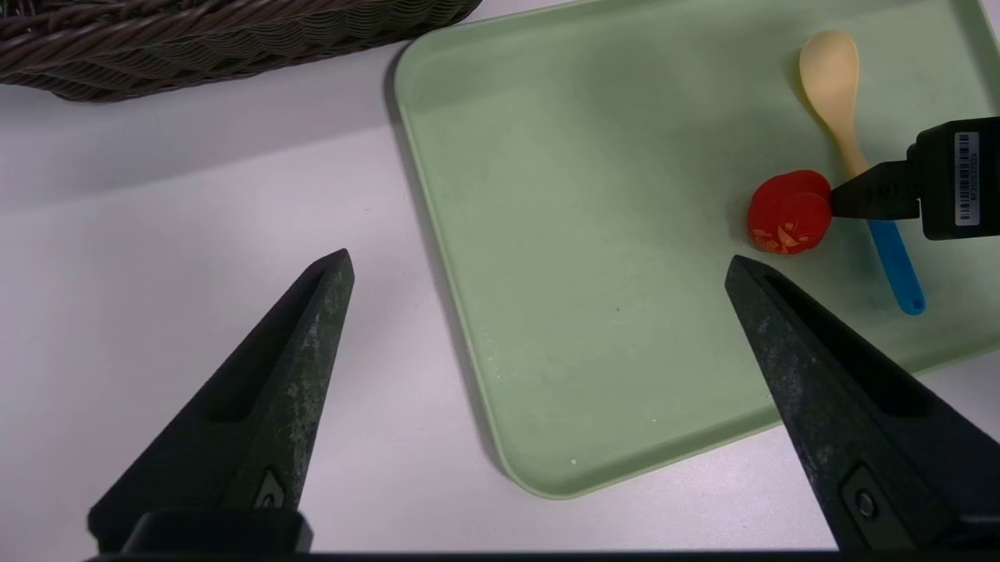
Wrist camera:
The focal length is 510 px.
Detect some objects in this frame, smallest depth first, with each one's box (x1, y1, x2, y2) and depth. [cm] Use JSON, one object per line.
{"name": "brown wicker basket", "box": [0, 0, 481, 101], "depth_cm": 18.3}
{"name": "red toy", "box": [747, 170, 832, 254], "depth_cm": 27.2}
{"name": "green tray", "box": [395, 0, 1000, 498], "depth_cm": 29.6}
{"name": "wooden spoon", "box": [799, 30, 926, 315], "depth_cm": 31.5}

